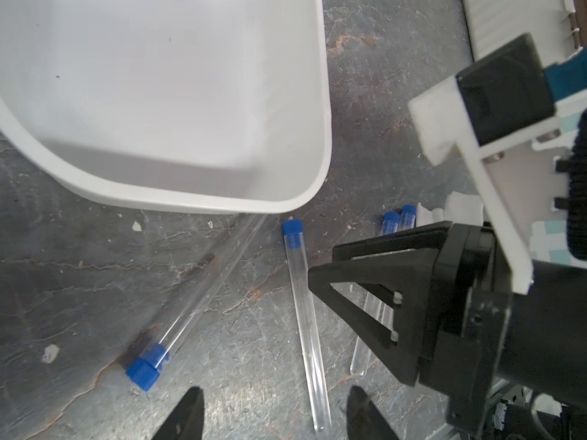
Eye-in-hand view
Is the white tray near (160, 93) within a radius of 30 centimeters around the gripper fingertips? Yep
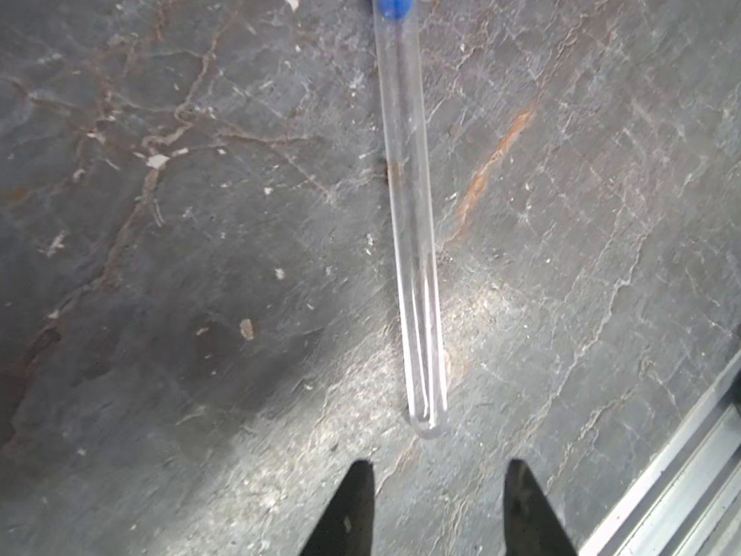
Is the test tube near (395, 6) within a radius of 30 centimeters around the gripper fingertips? Yep
